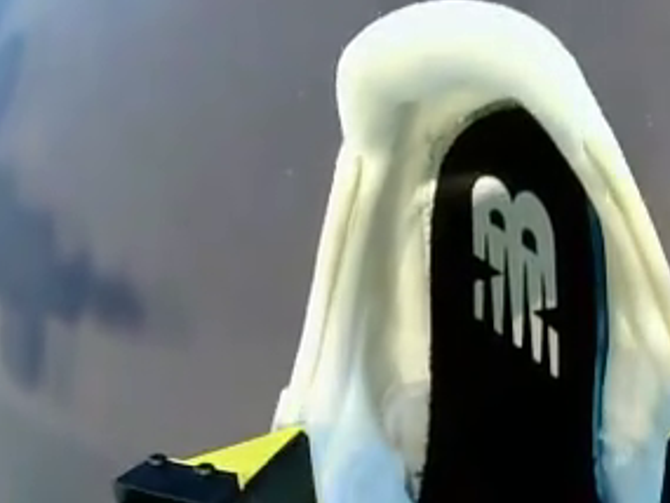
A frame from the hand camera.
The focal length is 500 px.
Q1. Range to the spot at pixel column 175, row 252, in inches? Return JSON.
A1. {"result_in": 9.6}

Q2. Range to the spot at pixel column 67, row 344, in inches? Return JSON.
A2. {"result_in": 11.0}

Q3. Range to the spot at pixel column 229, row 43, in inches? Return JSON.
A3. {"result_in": 9.7}

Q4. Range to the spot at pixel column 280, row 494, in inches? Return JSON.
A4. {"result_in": 3.6}

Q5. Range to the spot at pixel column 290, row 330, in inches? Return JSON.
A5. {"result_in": 8.5}

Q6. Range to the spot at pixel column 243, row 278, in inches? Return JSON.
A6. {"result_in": 8.9}

